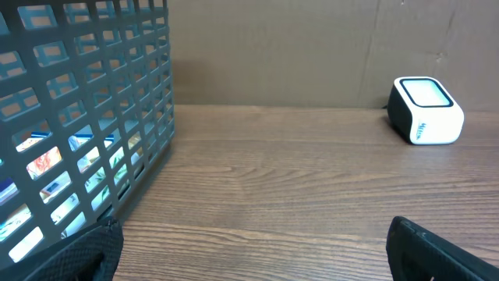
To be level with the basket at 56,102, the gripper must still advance 3.9 inches.
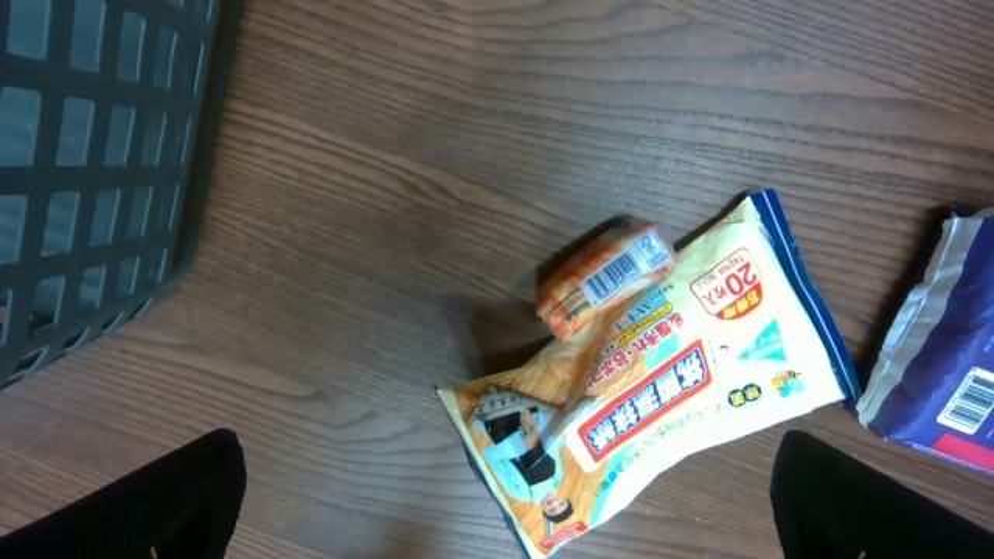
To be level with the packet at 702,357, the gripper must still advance 6.4 inches.
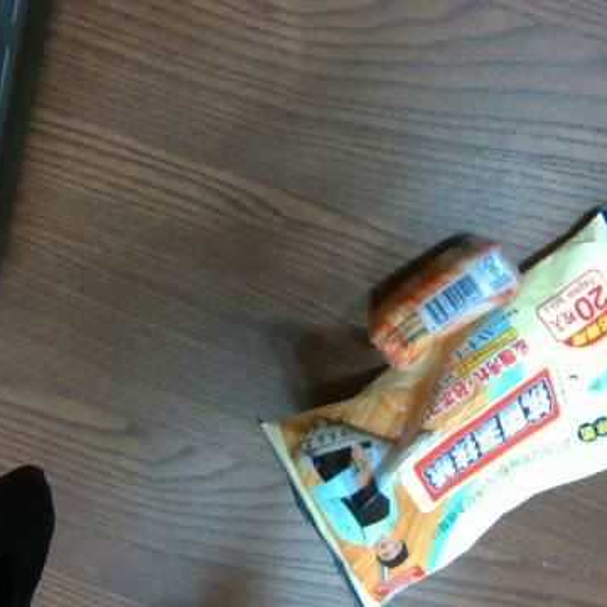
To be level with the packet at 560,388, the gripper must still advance 6.5 inches.
